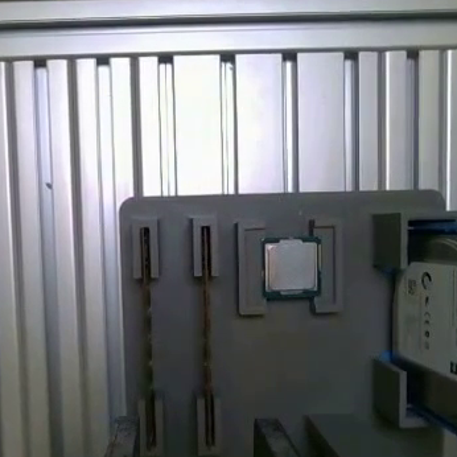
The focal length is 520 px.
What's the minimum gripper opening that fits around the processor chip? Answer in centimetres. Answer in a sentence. I'd estimate 3.3 centimetres.
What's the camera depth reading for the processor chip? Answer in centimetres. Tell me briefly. Somewhere near 31.8 centimetres.
